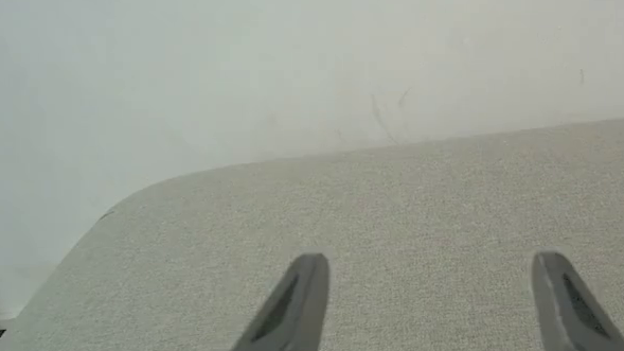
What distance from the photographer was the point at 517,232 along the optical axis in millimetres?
341

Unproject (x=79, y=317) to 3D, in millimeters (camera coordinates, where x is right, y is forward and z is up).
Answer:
(-167, 432, -106)

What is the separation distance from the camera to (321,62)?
25.71 inches

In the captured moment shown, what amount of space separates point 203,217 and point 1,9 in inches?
15.33

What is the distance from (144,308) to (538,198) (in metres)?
0.30

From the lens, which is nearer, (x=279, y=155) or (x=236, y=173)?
(x=236, y=173)

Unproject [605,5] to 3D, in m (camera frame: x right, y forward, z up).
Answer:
(0.328, 0.539, 0.197)

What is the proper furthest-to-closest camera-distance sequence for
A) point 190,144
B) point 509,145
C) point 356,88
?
point 190,144 > point 356,88 > point 509,145

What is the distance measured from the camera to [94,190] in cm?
83.8

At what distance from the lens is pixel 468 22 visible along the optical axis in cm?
58.7

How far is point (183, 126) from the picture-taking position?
74.6 cm

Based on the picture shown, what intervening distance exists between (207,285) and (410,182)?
18.0 cm

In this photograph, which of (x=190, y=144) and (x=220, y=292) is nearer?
(x=220, y=292)

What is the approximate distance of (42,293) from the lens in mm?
491

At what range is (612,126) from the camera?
0.45m

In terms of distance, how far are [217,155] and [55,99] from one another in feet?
0.67

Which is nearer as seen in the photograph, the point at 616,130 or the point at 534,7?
the point at 616,130

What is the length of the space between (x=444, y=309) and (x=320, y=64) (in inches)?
16.38

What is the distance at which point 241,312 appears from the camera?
36.9 centimetres

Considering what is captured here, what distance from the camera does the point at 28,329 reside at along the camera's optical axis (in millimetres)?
450

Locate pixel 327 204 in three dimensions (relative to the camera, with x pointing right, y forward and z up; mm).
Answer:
(14, 455, -25)

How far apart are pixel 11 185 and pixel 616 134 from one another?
32.10 inches

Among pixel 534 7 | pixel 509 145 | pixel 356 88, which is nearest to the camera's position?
pixel 509 145
